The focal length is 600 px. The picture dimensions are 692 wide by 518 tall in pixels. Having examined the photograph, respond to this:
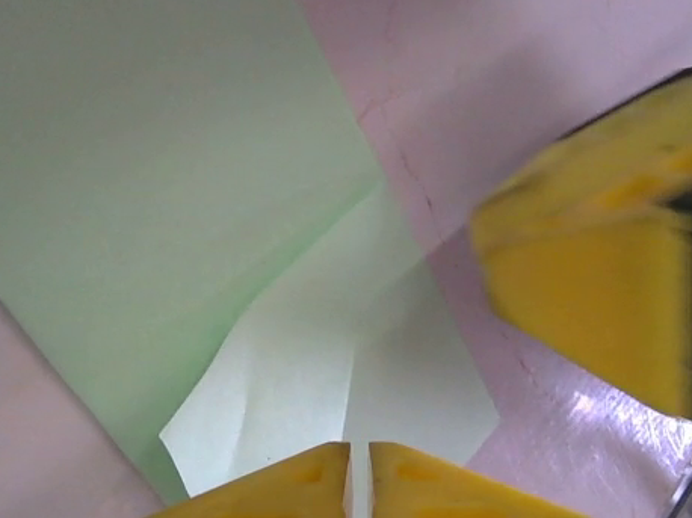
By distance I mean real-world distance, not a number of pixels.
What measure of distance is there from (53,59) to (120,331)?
60 mm

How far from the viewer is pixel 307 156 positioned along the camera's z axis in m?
0.158

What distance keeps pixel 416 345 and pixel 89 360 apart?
0.309 feet

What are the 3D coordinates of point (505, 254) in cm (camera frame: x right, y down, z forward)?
(2.8, -0.1, 10.5)

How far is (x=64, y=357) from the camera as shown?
0.417 ft

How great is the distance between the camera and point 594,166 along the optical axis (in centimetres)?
13.1

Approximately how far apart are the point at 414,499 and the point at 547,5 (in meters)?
0.194

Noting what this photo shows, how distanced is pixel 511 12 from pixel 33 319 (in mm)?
172

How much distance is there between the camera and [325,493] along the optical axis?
0.074m

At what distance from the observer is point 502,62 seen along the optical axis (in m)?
0.198

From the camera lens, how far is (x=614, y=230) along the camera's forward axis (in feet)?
0.291

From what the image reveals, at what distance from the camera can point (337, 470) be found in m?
0.080

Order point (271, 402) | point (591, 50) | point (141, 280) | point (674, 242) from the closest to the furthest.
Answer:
point (674, 242)
point (141, 280)
point (271, 402)
point (591, 50)

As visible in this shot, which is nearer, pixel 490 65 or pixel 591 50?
pixel 490 65

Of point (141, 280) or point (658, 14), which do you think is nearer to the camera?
point (141, 280)

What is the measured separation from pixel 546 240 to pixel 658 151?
47 millimetres

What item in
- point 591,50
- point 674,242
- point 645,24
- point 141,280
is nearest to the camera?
point 674,242

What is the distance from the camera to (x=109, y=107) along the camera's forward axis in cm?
12.9

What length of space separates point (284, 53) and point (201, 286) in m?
0.063

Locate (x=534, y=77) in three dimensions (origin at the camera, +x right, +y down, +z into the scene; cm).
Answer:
(6.6, -6.4, 20.8)

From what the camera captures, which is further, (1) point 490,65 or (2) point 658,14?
(2) point 658,14

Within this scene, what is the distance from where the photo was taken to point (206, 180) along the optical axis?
14.3cm

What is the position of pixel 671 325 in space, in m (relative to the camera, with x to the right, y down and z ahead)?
(0.049, 0.010, 0.088)
